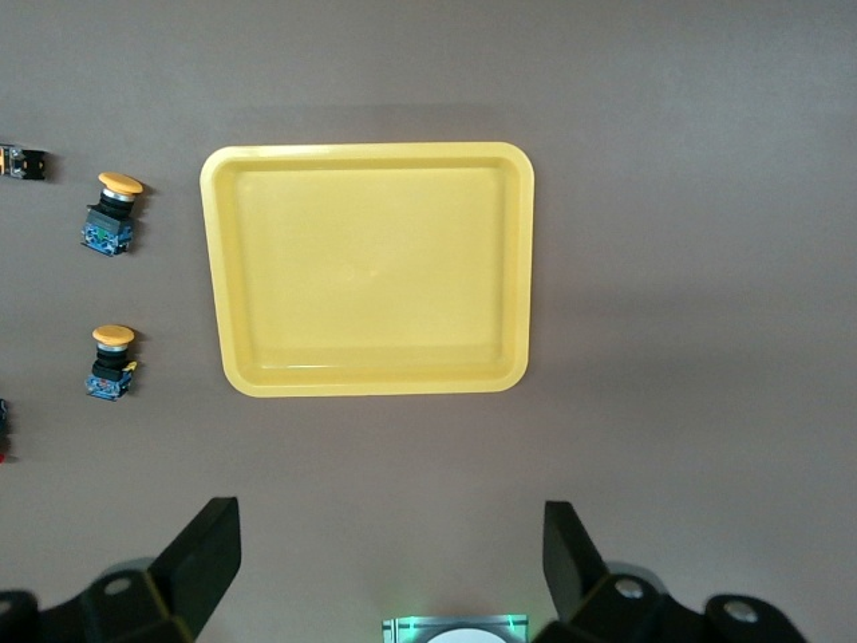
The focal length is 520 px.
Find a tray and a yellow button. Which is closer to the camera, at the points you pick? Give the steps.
Tray: pixel (370, 264), depth ~ 56.5 cm
Yellow button: pixel (121, 184), depth ~ 50.8 cm
Compare the depths: 50.8 < 56.5
Closer: yellow button
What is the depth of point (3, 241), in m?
0.547
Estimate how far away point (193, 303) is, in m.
0.570
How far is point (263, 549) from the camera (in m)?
0.654
